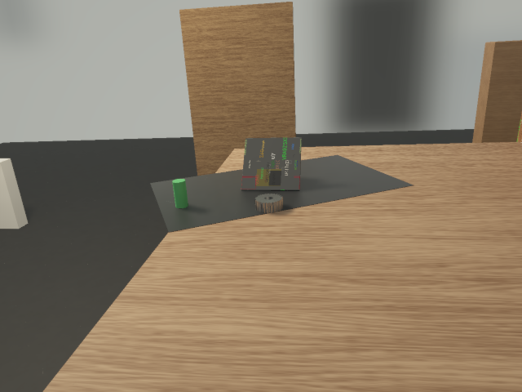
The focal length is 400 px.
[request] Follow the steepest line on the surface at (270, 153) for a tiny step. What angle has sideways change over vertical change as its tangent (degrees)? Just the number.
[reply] 39
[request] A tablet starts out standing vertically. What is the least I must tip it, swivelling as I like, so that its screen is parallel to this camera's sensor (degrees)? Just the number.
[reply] 20
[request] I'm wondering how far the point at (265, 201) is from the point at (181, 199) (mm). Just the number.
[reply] 167
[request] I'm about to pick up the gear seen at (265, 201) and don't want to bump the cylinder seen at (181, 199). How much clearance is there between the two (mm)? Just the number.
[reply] 137
